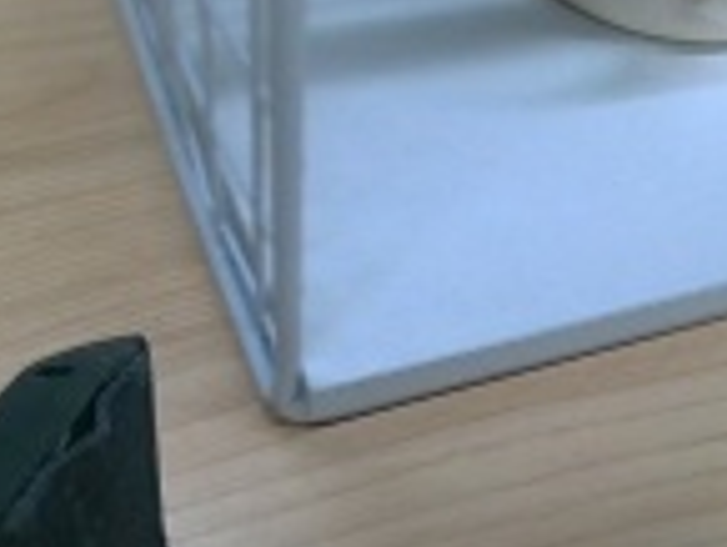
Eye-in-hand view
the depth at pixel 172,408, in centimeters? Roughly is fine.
20

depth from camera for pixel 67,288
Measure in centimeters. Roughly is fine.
22

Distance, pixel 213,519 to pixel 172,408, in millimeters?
24

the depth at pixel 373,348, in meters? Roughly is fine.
0.19

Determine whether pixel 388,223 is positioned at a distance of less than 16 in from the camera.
yes

